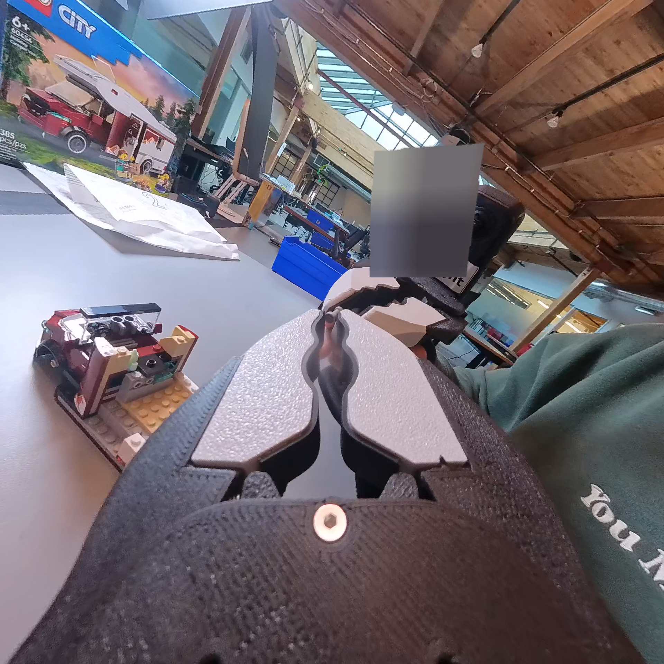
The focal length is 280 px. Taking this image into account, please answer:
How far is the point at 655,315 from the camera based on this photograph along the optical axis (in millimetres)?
4641

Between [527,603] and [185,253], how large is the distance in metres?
0.544

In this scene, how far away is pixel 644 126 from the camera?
289.5 centimetres

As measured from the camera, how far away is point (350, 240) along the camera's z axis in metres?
3.089

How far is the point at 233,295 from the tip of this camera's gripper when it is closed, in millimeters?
348

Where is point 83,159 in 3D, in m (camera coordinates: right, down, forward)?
(-0.393, -0.273, 0.441)

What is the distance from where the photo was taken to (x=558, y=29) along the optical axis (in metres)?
2.636

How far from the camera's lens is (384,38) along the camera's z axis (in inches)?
157.95

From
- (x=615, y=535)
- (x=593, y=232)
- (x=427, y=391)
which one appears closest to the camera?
(x=427, y=391)

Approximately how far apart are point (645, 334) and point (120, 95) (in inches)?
29.59

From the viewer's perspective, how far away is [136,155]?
19.61 inches

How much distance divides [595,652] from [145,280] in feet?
1.360

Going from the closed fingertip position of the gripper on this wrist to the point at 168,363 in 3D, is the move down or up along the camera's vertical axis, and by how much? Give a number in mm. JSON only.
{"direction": "down", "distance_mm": 32}

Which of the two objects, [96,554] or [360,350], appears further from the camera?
[360,350]

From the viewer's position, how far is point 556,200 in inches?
185.21

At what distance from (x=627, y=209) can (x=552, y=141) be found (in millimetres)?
1403

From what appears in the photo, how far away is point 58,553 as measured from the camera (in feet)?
0.410

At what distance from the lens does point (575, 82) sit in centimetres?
297.4

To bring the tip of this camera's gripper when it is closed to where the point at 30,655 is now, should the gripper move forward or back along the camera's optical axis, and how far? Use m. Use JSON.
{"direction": "back", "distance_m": 0.105}

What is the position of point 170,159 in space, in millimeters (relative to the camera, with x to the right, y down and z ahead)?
(-320, -342, 552)

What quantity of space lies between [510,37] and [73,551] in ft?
15.725

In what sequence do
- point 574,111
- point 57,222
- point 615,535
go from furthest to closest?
point 574,111 > point 57,222 > point 615,535

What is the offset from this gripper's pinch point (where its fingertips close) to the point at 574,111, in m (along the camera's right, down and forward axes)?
(2.877, -2.601, 3.158)

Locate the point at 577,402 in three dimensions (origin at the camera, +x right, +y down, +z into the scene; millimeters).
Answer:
(225, 64, 255)

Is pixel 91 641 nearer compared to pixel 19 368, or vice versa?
pixel 91 641

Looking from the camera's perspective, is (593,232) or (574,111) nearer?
(574,111)
